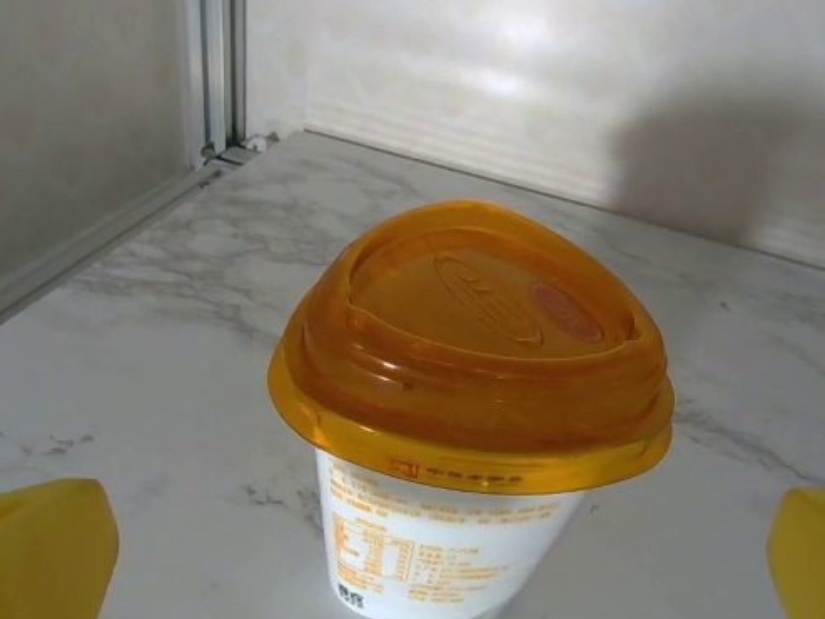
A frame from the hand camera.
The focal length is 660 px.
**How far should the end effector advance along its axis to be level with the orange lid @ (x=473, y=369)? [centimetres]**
Approx. 4.7 centimetres.

